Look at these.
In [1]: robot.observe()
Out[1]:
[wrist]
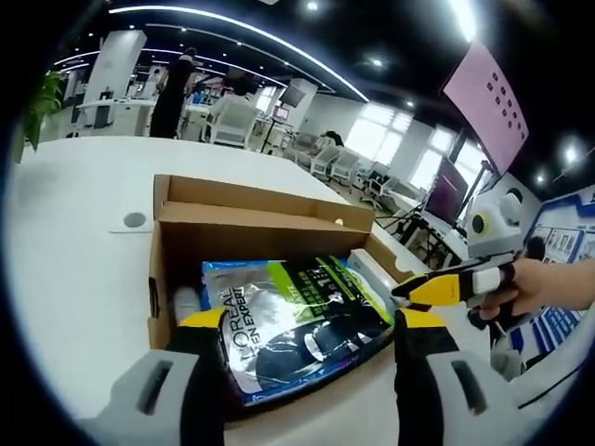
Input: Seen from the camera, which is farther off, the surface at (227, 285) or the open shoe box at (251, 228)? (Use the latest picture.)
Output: The open shoe box at (251, 228).
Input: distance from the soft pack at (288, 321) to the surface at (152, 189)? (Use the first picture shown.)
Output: 362 mm.
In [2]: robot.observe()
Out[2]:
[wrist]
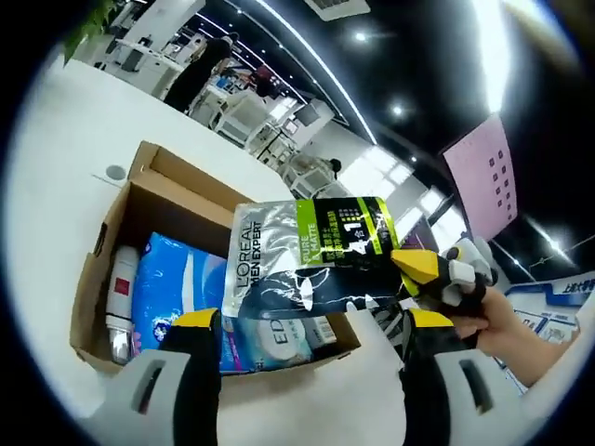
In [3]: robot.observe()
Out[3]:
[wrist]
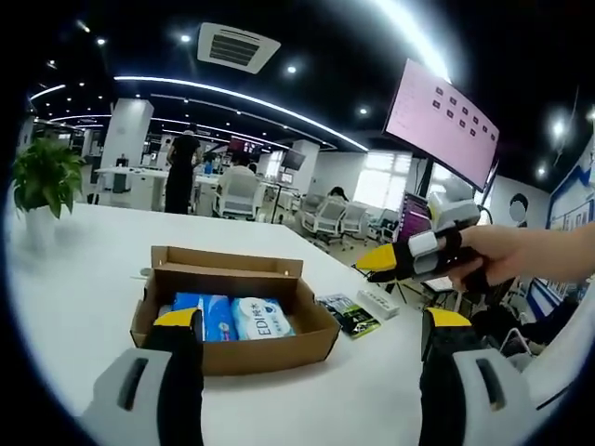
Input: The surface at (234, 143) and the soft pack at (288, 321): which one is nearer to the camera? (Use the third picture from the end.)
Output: The soft pack at (288, 321).
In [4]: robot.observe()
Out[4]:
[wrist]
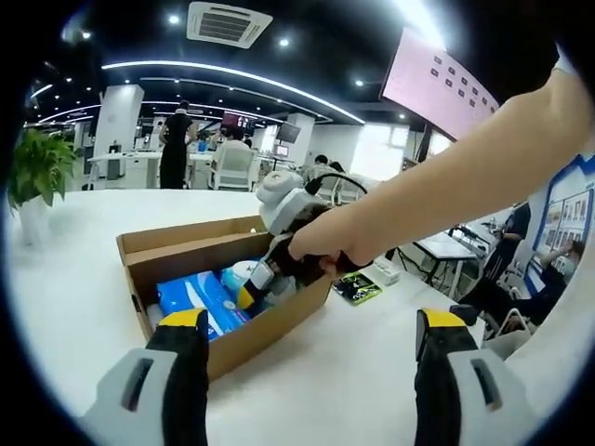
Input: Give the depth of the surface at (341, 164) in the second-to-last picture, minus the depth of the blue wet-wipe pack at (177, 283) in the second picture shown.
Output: 5899 mm.
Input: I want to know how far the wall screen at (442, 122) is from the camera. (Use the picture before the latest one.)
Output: 546 mm.
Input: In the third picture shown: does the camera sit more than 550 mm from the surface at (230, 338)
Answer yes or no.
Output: No.
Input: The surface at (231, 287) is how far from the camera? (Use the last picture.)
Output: 256 mm.
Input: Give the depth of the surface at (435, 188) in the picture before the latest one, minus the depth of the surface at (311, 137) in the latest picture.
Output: -2299 mm.
